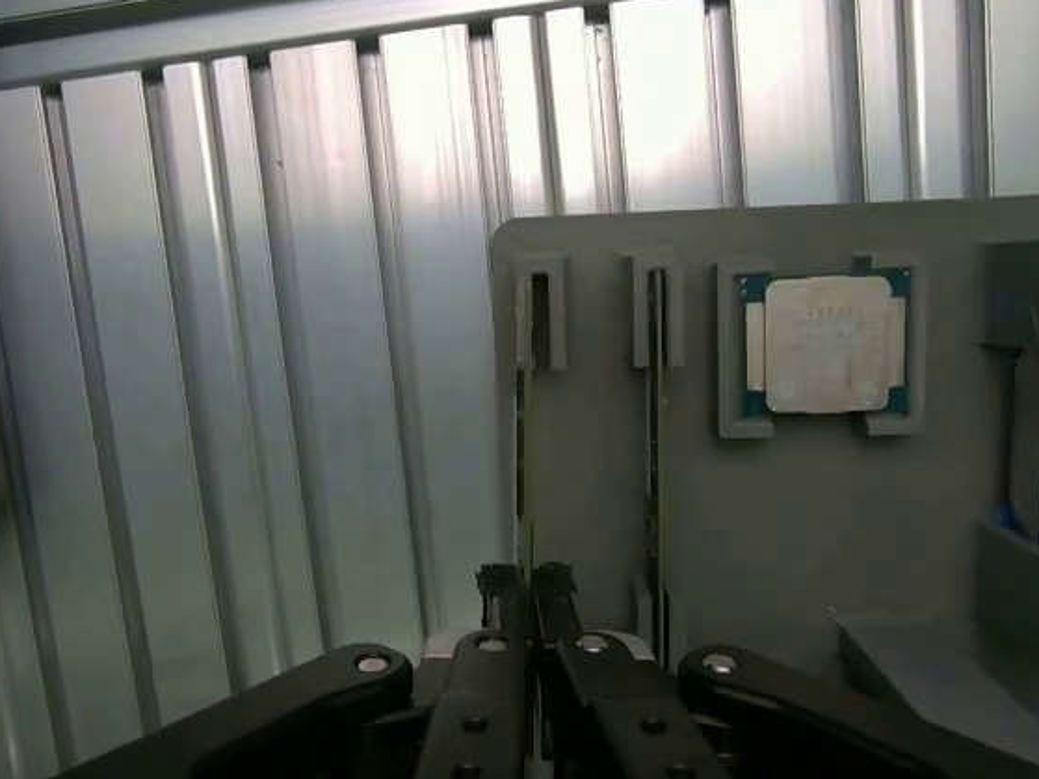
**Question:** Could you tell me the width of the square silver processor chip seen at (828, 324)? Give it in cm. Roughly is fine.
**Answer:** 4 cm

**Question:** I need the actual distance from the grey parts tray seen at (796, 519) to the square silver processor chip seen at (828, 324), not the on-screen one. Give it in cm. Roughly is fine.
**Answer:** 7 cm

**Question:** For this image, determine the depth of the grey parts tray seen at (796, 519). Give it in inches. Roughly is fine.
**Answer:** 10 in

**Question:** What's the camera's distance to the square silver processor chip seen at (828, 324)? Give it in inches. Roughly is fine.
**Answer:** 9 in

